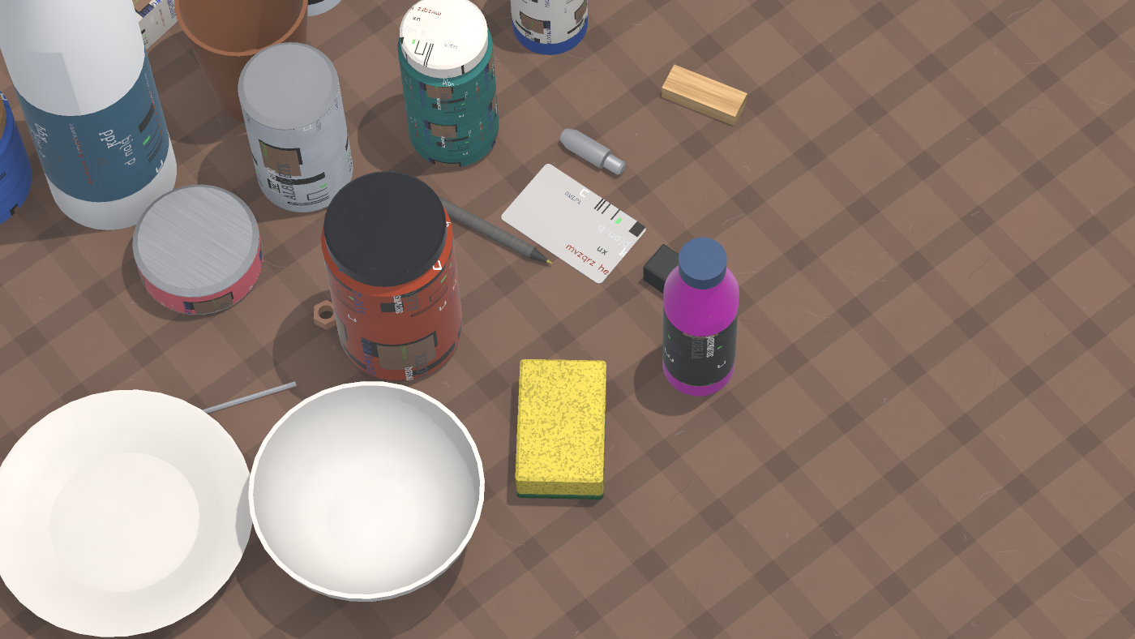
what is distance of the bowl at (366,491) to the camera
The bowl at (366,491) sits 7 ft from the camera.
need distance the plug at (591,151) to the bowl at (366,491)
Measured point to point, the plug at (591,151) and the bowl at (366,491) are 1 ft apart.
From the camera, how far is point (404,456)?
Relative to the camera, point (404,456) sits at a depth of 7 ft.
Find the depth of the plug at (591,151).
The plug at (591,151) appears at a camera distance of 7 ft.
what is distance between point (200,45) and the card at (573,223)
The vector from point (200,45) to the card at (573,223) has a length of 1 ft.
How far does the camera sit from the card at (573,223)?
The distance from the camera to the card at (573,223) comes out to 7 ft.
